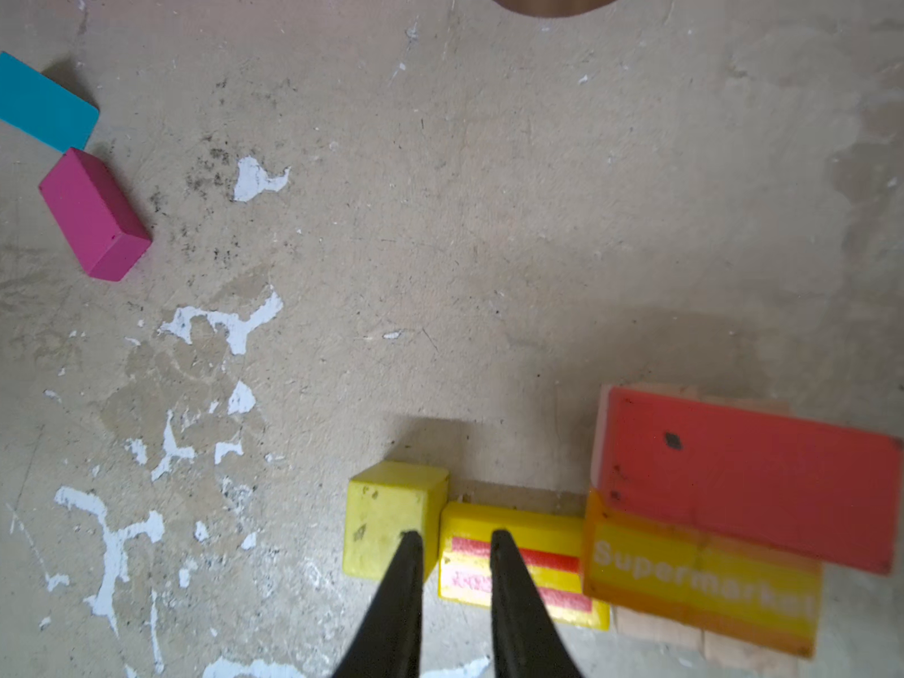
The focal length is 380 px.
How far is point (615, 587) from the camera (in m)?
0.108
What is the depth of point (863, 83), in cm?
13.0
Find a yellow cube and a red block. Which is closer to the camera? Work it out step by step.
Yellow cube: at (399, 492), depth ≈ 12.7 cm
Red block: at (101, 227), depth ≈ 18.4 cm
Compare the depths: 12.7 < 18.4
Answer: yellow cube
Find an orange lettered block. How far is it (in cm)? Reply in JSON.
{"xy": [730, 587], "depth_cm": 10.0}
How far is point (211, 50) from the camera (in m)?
0.196
